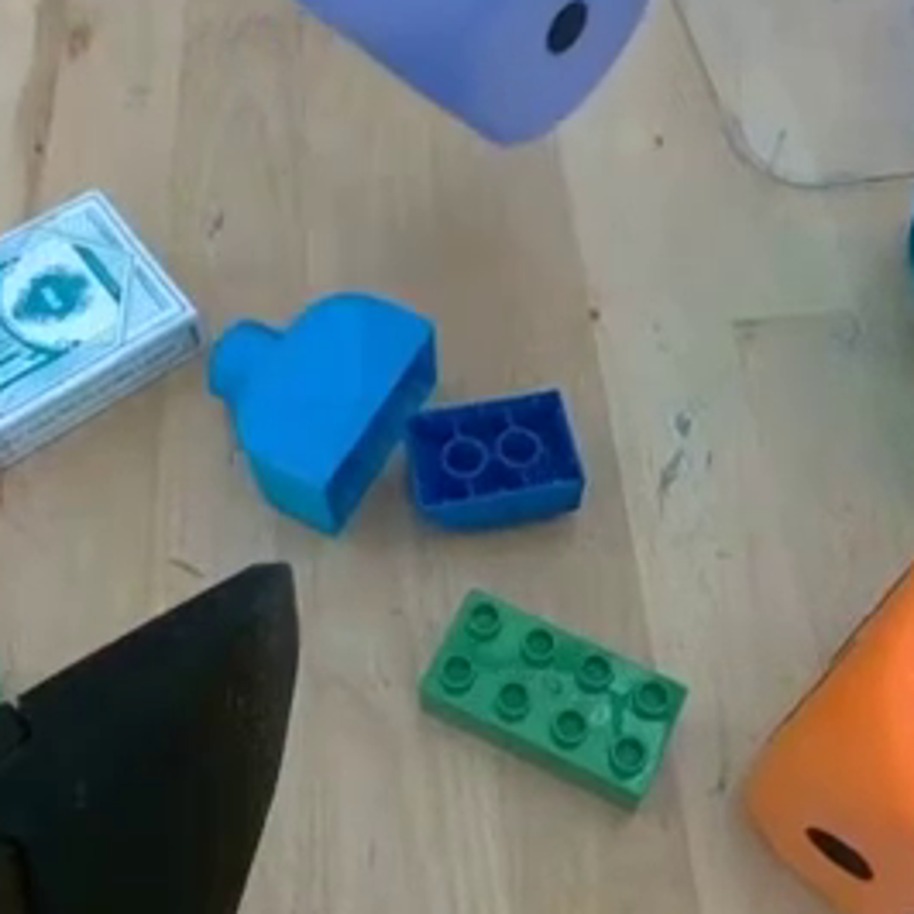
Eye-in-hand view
**Question:** What's your best estimate of how long the green brick @ (568, 692) is? (Unit: meters) Digits only.
**Answer:** 0.063

**Question:** will need to grip the green brick @ (568, 692), how wide is it
(Unit: meters) Digits only.
**Answer:** 0.034

**Question:** How wide should I open the fingers to get around the blue brick @ (496, 451)? (Unit: meters) Digits only.
**Answer:** 0.049

